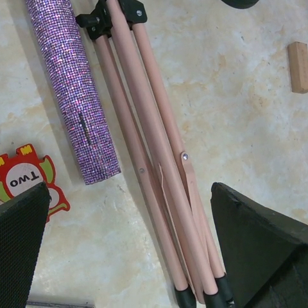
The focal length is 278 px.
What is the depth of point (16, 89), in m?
0.263
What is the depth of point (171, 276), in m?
0.300
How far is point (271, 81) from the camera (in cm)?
40.0
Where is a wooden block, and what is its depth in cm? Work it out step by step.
Position in the image: (299, 67)
Edge pixels: (296, 41), (302, 93)
Size in pixels = √((302 − 296)² + (93 − 41)²) = 52 px
Physical size ≈ 7.9 cm
Depth = focal length × physical size / size in pixels = 278 × 7.9 / 52 = 42.2 cm
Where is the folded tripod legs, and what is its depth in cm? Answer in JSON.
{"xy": [155, 147], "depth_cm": 26.0}
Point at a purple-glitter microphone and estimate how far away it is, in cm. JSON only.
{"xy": [79, 96], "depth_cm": 24.7}
